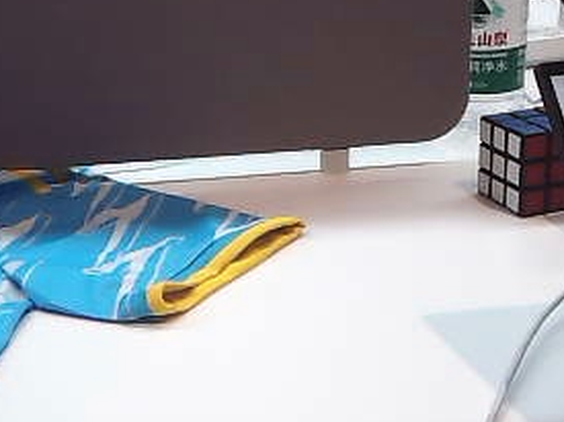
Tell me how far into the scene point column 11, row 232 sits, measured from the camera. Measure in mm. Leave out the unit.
684
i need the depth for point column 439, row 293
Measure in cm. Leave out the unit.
57.2
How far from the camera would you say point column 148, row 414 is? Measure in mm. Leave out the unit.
453
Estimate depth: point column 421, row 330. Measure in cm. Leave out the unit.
52.8
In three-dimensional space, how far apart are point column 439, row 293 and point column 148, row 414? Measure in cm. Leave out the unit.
20.5
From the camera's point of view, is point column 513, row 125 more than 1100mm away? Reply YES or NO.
NO
